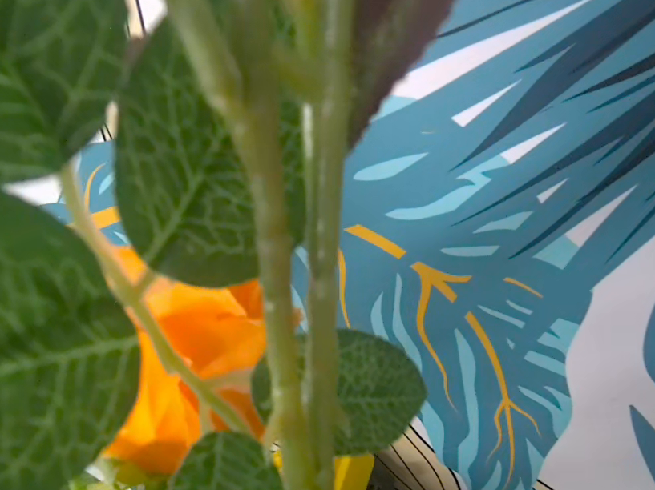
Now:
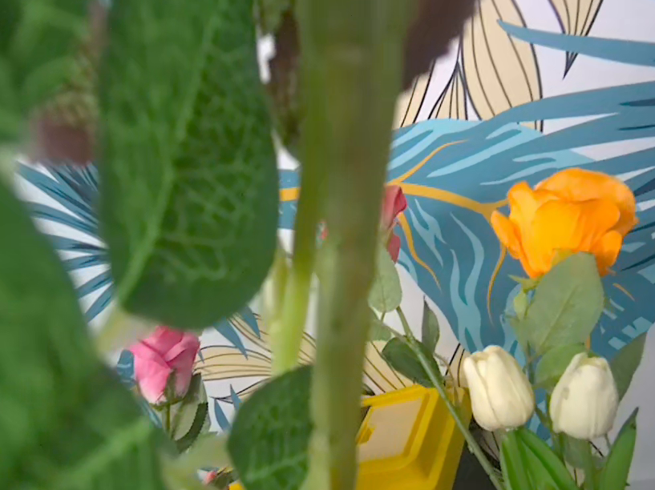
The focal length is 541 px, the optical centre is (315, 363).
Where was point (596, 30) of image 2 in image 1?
out of view
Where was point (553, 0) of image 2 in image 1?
out of view
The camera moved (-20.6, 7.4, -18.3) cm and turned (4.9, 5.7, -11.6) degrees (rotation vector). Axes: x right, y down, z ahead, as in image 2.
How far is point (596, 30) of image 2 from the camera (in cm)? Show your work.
Match in image 1: out of view, so can't triangulate
Depth ≈ 44.2 cm
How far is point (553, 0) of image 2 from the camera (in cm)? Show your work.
Match in image 1: out of view, so can't triangulate
Depth ≈ 44.3 cm
